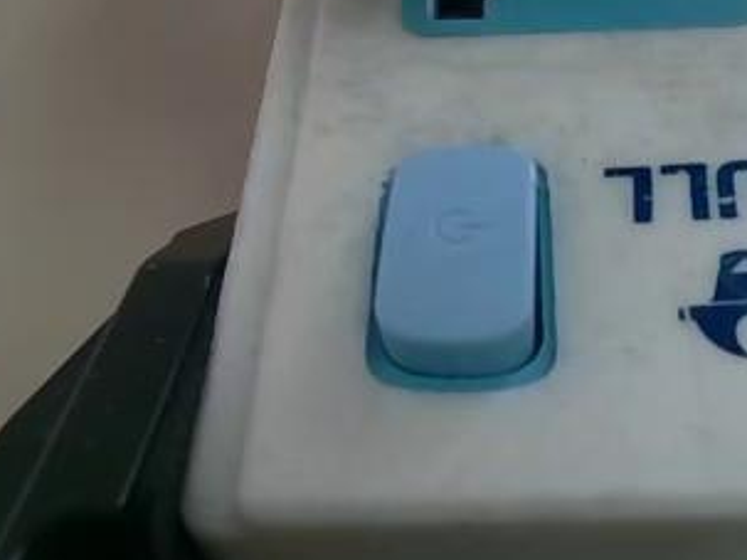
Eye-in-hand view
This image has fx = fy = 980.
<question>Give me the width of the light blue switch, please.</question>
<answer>1.1 cm</answer>
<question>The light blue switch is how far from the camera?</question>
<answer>6.7 cm</answer>
